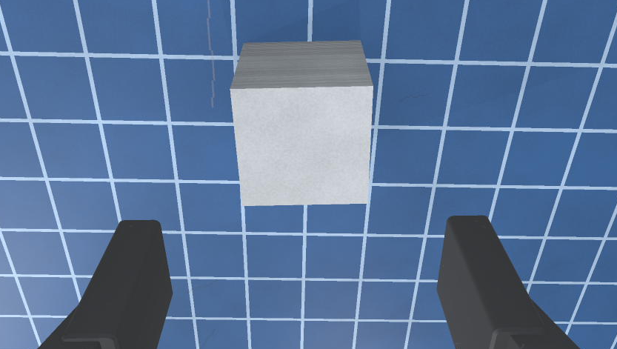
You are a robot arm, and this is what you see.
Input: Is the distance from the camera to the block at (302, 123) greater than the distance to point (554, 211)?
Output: No.
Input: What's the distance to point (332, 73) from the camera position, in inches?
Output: It's about 7 inches away.
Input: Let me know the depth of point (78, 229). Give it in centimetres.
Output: About 26 centimetres.
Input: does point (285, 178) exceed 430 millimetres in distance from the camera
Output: No.
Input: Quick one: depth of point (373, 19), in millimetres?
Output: I'd estimate 206 millimetres.
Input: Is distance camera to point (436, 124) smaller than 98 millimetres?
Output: No.
